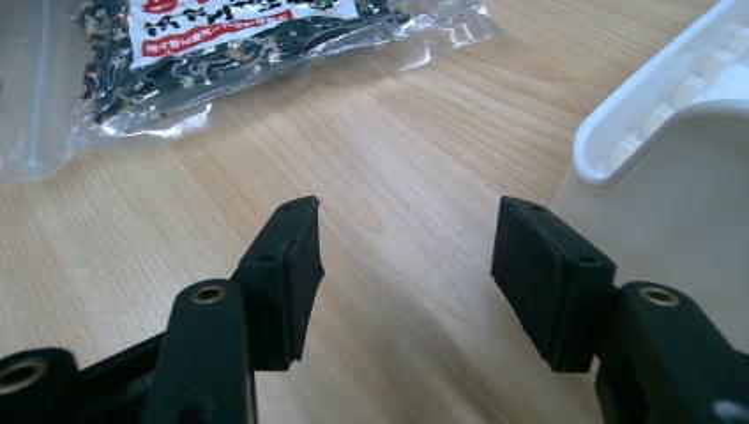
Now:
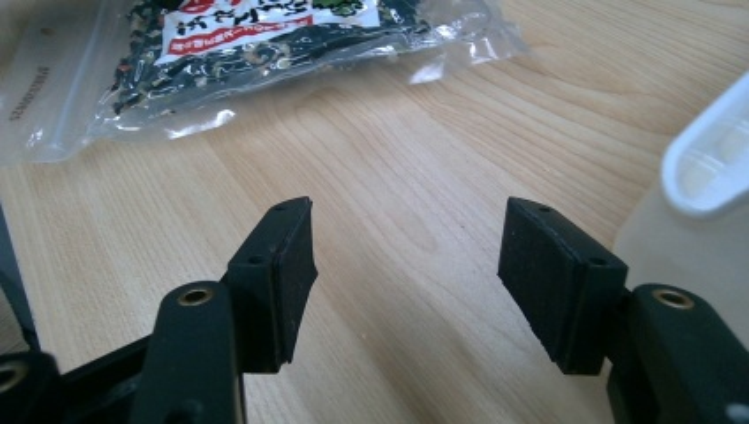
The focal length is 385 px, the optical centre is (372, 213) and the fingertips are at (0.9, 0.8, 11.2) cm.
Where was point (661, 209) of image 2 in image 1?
[576, 181]
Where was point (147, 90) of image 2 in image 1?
[129, 96]
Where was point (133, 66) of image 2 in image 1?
[103, 71]
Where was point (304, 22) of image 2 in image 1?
[284, 16]
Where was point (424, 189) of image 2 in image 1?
[374, 175]
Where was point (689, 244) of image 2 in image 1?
[597, 211]
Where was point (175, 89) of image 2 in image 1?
[160, 92]
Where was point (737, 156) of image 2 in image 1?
[650, 134]
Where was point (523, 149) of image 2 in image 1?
[467, 134]
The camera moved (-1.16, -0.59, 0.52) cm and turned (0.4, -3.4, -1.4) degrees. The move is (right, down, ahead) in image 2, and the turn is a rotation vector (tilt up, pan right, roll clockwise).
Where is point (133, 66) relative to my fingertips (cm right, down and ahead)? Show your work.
Same point in image 1: (103, 71)
Lens distortion: small
Corrected for the turn = (103, 71) rotated by (-0.4, 3.4, 1.4) degrees = (140, 73)
Parallax in x = 140 - 133 = 7 px, too small to triangulate
Depth ≈ 20.5 cm
Right of the camera ≈ -12.9 cm
Down from the camera ≈ -7.9 cm
From the fingertips = (right, down, depth) - fingertips = (-12.9, -7.9, 20.5) - (0.9, 0.8, 11.2) = (-13.8, -8.7, 9.3) cm
Would closing now pinch that exact spot? no
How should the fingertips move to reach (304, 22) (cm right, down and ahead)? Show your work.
Same point in image 1: (284, 16)
Lens distortion: small
Corrected for the turn = (284, 16) rotated by (-0.4, 3.4, 1.4) degrees = (313, 20)
Parallax in x = 313 - 304 = 9 px, too small to triangulate
Depth ≈ 19.6 cm
Right of the camera = (x - centre x) * depth / focal length = (304 - 372) * 19.6 / 385 = -3.5 cm
Down from the camera = (y - centre y) * depth / focal length = (22 - 213) * 19.6 / 385 = -9.7 cm
From the fingertips = (right, down, depth) - fingertips = (-3.5, -9.7, 19.6) - (0.9, 0.8, 11.2) = (-4.4, -10.5, 8.4) cm
Would closing now pinch that exact spot? no
